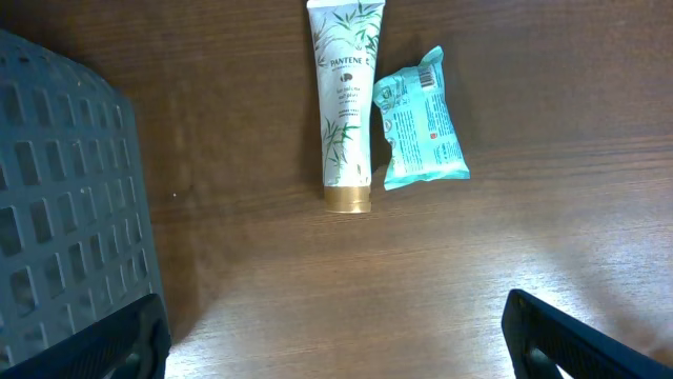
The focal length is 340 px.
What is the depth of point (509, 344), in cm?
9.1
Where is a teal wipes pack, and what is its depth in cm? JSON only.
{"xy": [410, 100], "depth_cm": 33.1}
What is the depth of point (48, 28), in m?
0.351
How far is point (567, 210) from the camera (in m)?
0.385
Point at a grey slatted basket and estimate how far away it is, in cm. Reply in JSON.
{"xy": [78, 254], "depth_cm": 24.3}
